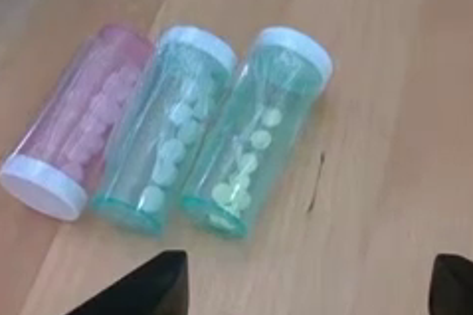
Question: If a vertical line swept across the image from left to right, which would it hit last: the pale round cap at column 38, row 183 or the teal-tinted bottle at column 283, row 74?
[A] the teal-tinted bottle
[B] the pale round cap
Answer: [A]

Question: Which way would a fan aimed from the teal-tinted bottle at column 283, row 74 at the pale round cap at column 38, row 183 push the air, right or left as seen by the camera?
[A] right
[B] left
Answer: [B]

